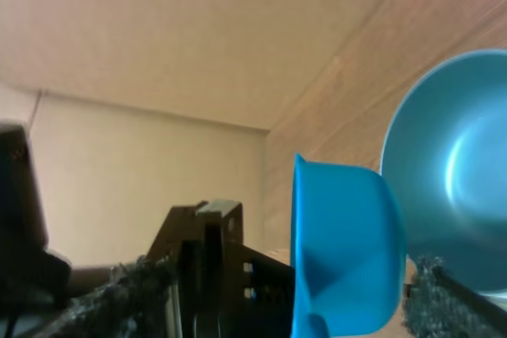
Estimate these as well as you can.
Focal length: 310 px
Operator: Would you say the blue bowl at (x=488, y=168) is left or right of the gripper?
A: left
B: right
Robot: B: right
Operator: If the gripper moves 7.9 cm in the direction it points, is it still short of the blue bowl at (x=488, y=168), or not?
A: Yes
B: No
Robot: A: Yes
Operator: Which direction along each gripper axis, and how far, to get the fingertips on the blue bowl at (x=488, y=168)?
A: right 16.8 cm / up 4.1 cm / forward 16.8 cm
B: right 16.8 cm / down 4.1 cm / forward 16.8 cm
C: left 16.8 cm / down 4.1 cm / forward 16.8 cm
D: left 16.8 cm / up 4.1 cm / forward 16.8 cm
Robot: B: right 16.8 cm / down 4.1 cm / forward 16.8 cm
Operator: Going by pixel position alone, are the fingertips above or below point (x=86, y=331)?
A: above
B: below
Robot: A: above
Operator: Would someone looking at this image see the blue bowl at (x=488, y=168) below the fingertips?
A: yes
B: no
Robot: B: no
